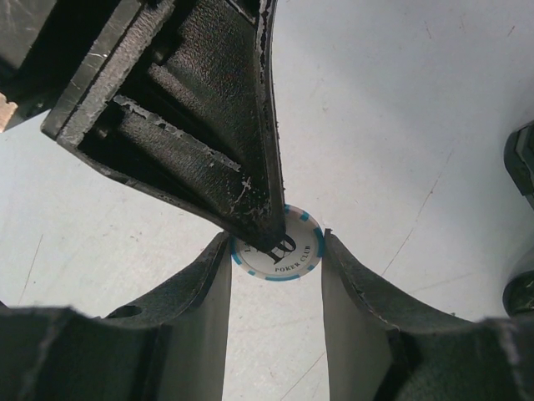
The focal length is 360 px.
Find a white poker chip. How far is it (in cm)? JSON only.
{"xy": [292, 259], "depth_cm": 14.8}
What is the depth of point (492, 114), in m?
0.29
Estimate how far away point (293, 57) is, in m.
0.31
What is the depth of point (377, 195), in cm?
30.2
